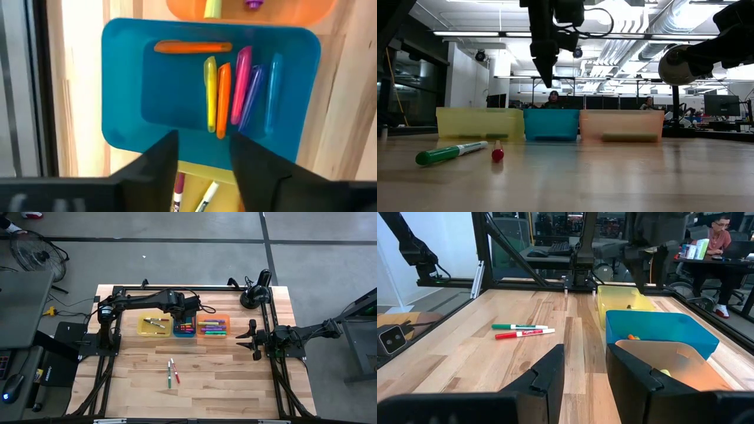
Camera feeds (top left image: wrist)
| fingertips → the blue tray at 127,76 | 14.1cm |
